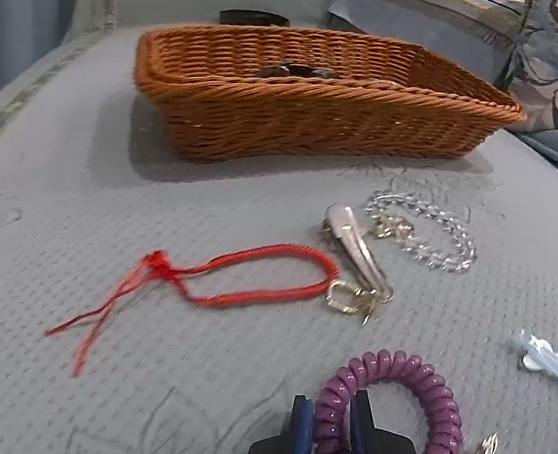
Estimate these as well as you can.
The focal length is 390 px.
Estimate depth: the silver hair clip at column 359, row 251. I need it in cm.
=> 18.3 cm
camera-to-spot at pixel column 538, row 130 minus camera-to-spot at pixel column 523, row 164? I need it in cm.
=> 9.1 cm
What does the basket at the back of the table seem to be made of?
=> Woven wicker or rattan
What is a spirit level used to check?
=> A spirit level is used to check whether a surface is perfectly horizontal or vertical.
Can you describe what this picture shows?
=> A gripper reaches over a purple coiled hair tie on a pale cloth, with a red cord bracelet, a hair clip, a clear beaded bracelet and a brown basket beyond it.
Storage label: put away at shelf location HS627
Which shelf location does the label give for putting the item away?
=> The label gives shelf location HS627.
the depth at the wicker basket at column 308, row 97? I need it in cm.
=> 21.0 cm
